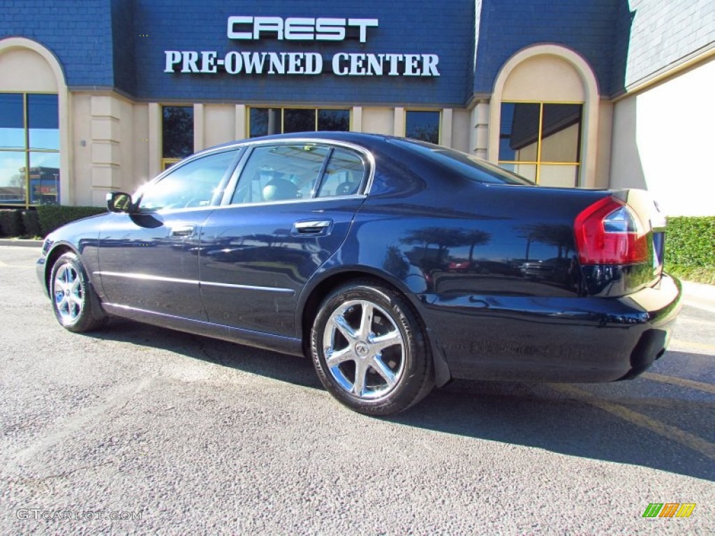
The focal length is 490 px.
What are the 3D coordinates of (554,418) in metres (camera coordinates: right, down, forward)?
(1.13, 0.87, 2.79)

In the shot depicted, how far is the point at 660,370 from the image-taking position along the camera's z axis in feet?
11.8

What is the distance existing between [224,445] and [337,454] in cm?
57

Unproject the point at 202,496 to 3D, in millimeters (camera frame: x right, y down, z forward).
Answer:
(-636, 940, 1998)

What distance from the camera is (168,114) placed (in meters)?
14.6

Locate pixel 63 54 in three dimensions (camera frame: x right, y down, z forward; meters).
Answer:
(-8.13, -5.91, 13.42)

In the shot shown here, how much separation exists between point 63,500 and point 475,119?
13.0 m

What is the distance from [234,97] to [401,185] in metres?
12.8

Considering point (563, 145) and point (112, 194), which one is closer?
point (112, 194)

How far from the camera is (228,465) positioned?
7.33ft

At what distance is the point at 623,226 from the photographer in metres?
2.29

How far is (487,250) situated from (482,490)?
1.08 m

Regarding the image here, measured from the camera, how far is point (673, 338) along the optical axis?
4.52 meters

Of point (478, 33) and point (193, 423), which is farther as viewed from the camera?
point (478, 33)

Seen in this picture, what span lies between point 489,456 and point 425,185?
1421 mm

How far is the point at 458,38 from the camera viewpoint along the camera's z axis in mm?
13531

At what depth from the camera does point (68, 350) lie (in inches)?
151

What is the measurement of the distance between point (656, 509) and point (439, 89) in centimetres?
1332

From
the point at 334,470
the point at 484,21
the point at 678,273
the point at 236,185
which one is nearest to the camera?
the point at 334,470

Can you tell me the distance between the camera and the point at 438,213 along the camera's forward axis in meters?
2.54

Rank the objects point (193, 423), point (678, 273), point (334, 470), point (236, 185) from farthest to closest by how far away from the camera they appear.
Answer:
1. point (678, 273)
2. point (236, 185)
3. point (193, 423)
4. point (334, 470)

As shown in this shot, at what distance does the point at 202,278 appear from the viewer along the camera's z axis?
3.29 metres

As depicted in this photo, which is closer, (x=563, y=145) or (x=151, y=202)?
(x=151, y=202)
